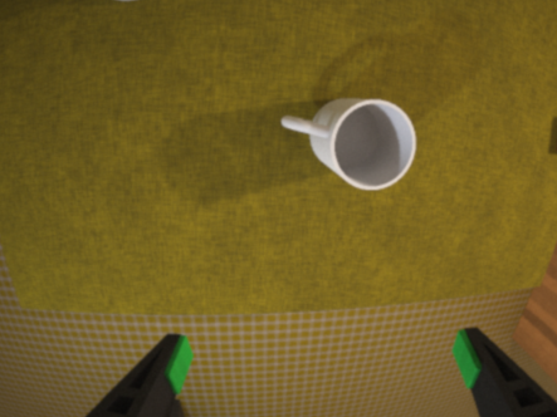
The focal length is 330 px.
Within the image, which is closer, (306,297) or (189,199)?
(189,199)

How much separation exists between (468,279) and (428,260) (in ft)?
0.305

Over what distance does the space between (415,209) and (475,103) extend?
155 mm

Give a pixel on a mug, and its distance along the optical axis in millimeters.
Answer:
(361, 140), 336 millimeters

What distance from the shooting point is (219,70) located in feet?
0.987

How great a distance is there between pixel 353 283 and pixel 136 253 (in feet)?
0.868

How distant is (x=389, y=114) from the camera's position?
0.284 m

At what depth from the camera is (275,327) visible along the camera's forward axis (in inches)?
48.45

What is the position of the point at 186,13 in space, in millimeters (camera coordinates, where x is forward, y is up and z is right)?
(277, 190, -93)

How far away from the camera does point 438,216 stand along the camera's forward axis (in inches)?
15.09

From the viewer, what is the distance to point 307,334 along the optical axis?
1.264 metres

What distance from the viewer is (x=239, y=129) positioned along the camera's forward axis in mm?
323

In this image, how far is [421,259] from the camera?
40.1 centimetres

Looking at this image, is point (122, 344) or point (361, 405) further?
point (361, 405)

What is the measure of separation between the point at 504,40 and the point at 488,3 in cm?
5.4

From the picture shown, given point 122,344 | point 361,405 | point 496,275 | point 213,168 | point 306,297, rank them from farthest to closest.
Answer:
point 361,405
point 122,344
point 496,275
point 306,297
point 213,168

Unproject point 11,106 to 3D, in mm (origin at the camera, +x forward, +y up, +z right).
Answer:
(275, 119, -298)

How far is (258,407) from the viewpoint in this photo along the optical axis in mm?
1384
